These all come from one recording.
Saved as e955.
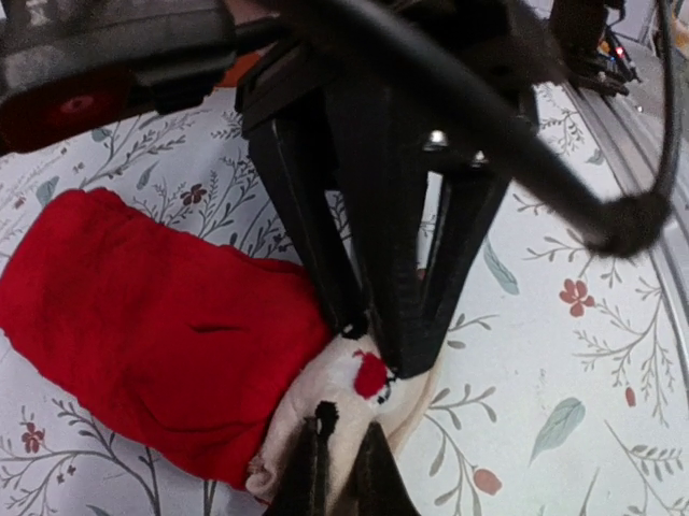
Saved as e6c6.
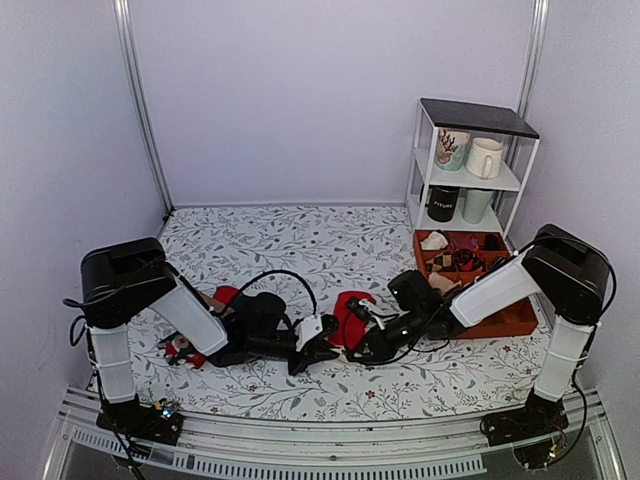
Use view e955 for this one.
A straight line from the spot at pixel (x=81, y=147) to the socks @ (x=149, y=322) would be 6.8 inches long.
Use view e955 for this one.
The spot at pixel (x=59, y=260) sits 5.3 inches from the camera.
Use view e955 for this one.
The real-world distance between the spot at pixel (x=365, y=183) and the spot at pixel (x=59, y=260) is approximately 5.8 inches.
